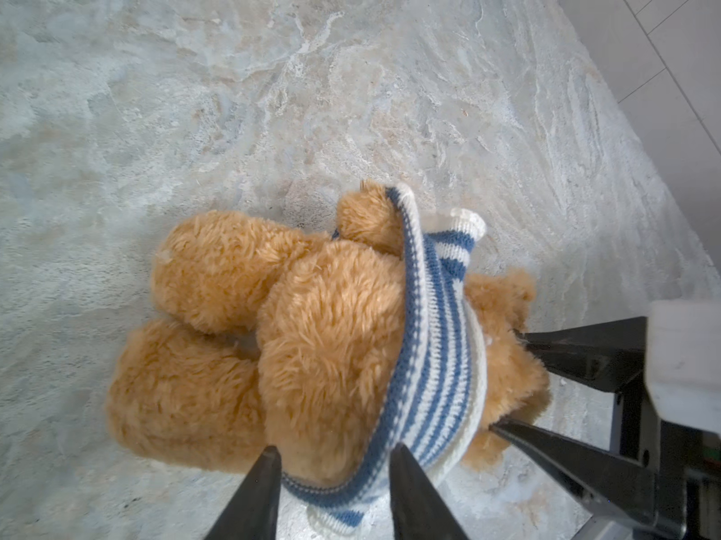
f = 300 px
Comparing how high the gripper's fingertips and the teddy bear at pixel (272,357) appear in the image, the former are lower.
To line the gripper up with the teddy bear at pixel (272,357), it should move 2.5 cm to the left and 0.4 cm up.
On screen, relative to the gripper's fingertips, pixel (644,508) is lower.
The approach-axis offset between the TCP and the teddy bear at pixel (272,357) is 4.3 cm.
